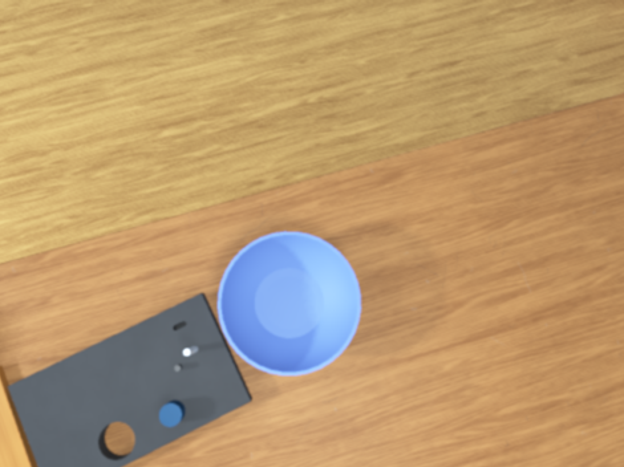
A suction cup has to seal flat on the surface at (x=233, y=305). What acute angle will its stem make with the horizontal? 33 degrees.
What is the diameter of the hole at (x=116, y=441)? 35 mm.
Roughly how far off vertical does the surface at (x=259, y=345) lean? 40 degrees.
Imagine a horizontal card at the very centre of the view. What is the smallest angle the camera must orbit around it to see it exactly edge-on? 78 degrees.
